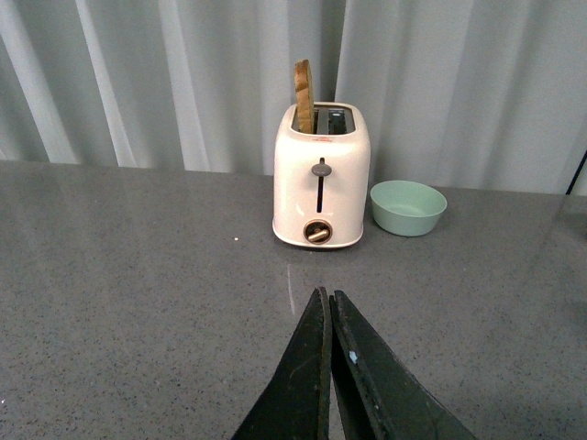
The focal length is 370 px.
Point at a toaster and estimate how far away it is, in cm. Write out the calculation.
Pixel: (321, 178)
Opposite edges: (275, 174), (368, 176)
Apparent size = sqrt((368 - 275)^2 + (176 - 174)^2) = 93 px
Real size ≈ 12.2 cm
Distance from the camera = focal length * real size / apparent size = 370 * 12.2 / 93 = 48.5 cm
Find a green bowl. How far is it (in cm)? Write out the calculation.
Pixel: (402, 217)
Opposite edges: (372, 208), (445, 208)
Apparent size = 445 - 372 = 73 px
Real size ≈ 11.3 cm
Distance from the camera = focal length * real size / apparent size = 370 * 11.3 / 73 = 57.3 cm
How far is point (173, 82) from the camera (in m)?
0.67
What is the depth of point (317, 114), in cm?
60.3
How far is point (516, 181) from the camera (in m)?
0.71
